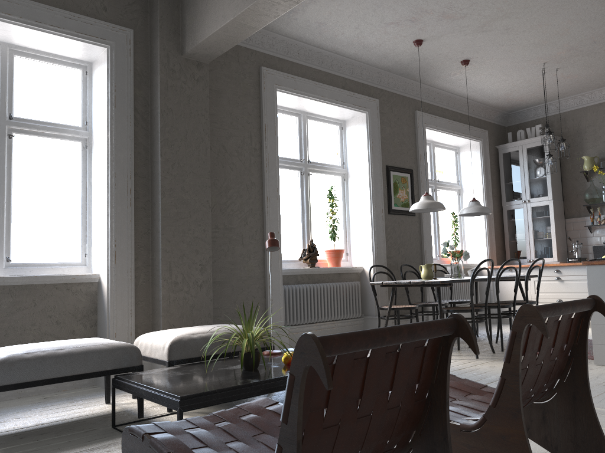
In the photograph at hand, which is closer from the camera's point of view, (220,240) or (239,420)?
(239,420)

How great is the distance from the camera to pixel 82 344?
3.08 m

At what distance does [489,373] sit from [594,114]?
203 inches

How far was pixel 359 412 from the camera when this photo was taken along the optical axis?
1208 millimetres

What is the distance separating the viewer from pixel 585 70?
6.69 metres

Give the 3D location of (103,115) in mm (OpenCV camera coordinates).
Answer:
(-1848, -922, 4355)

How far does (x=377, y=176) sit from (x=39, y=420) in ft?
14.3

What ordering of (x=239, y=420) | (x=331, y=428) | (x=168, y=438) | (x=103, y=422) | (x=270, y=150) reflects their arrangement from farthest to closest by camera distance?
(x=270, y=150) → (x=103, y=422) → (x=239, y=420) → (x=168, y=438) → (x=331, y=428)

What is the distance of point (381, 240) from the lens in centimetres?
632

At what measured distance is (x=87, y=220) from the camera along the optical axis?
4468 millimetres

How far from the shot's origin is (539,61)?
6.33 meters

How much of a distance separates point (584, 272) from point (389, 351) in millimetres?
6453

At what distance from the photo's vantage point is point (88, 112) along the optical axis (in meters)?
4.56

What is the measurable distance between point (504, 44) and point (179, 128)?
3.70m

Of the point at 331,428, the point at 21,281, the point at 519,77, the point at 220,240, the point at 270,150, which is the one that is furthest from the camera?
the point at 519,77

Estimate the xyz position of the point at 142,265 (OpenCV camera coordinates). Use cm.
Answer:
(-152, 32, 437)

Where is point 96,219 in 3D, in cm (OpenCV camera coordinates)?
(-192, -6, 439)

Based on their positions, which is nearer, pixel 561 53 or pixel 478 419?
pixel 478 419

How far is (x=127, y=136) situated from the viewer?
4.36 meters

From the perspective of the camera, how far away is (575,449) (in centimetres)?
192

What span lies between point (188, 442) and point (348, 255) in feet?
16.5

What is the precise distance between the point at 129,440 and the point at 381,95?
5.66 metres
